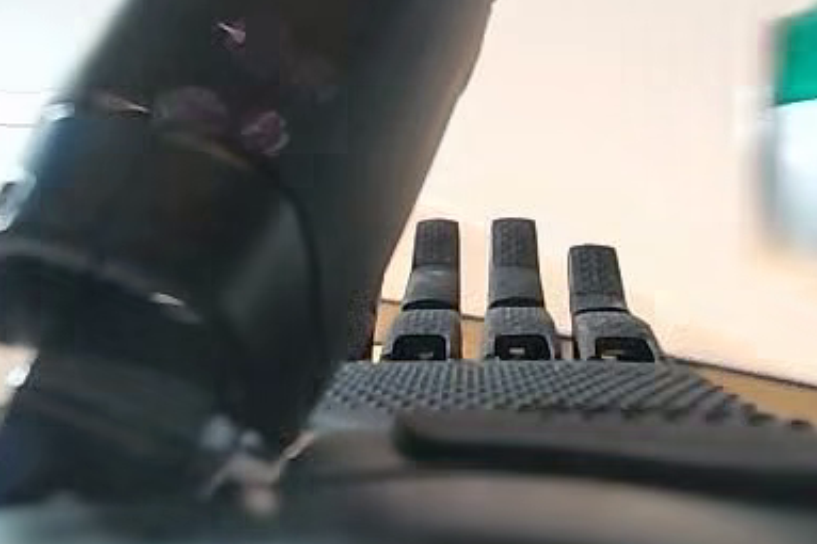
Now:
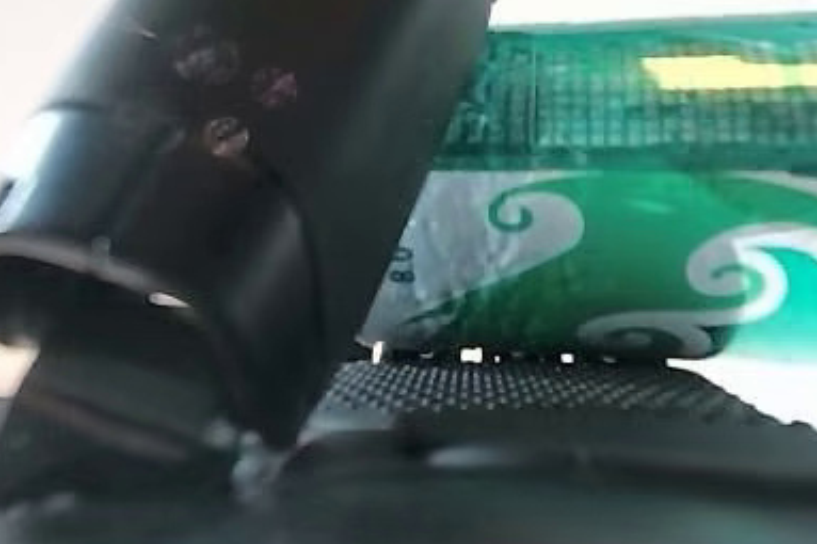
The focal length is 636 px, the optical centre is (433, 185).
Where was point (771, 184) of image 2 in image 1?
out of view
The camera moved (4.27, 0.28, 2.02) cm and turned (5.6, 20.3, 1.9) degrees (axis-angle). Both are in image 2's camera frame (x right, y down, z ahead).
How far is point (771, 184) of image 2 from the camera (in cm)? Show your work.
In image 1: out of view, so can't triangulate
Estimated depth ~ 7.6 cm
